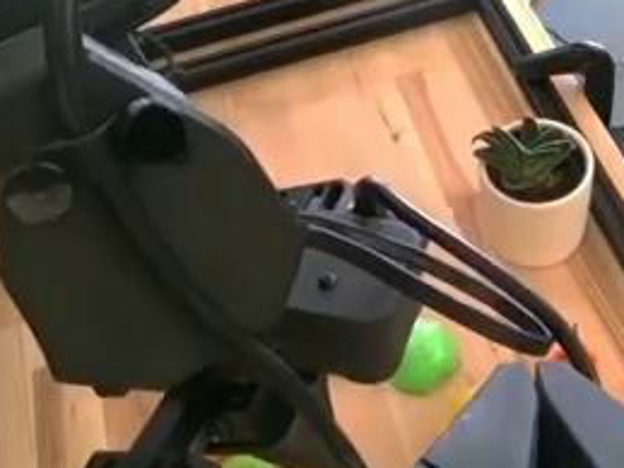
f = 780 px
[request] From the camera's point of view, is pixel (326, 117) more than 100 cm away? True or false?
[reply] False
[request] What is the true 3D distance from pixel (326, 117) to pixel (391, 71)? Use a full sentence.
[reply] The distance separating pixel (326, 117) and pixel (391, 71) is roughly 7.2 cm.
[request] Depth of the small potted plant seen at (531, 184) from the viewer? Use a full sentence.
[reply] The small potted plant seen at (531, 184) is at a depth of 49.2 cm.
